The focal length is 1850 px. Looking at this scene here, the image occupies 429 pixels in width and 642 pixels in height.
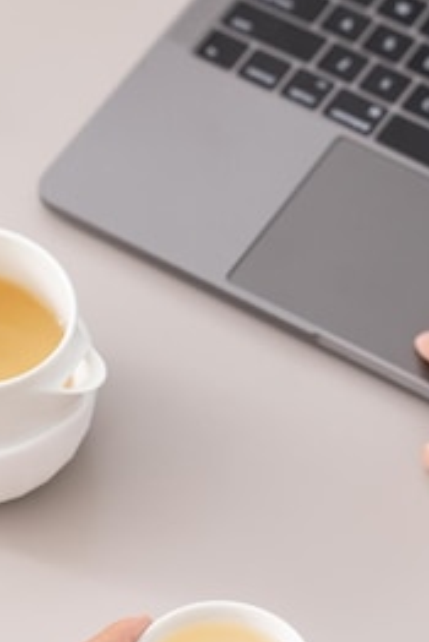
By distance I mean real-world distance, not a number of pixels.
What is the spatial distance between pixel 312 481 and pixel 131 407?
0.33ft

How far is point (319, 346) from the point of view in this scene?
0.98 m

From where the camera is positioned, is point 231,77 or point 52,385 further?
point 231,77

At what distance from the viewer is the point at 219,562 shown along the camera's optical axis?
2.96 feet

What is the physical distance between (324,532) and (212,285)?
154 mm

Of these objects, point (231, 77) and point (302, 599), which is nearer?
point (302, 599)

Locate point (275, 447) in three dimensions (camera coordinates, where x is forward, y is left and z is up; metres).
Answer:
(0.94, -0.03, -0.06)

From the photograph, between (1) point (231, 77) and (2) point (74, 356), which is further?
(1) point (231, 77)

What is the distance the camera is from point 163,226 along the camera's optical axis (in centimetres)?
100

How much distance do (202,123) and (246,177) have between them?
45mm

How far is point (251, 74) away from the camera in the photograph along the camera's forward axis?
3.49 feet

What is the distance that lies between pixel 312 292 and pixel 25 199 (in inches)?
6.7

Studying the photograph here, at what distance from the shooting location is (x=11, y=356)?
90 centimetres

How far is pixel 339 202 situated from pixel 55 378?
24 centimetres

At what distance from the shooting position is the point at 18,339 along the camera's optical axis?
907mm

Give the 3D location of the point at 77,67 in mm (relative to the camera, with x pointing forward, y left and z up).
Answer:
(1077, 80, 149)

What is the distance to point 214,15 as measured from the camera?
1.09 meters

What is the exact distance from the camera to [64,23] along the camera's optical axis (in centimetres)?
110

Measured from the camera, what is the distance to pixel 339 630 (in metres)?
0.88

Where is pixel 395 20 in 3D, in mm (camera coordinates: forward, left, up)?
(1083, -107, 177)

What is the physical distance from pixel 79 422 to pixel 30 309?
0.06 meters
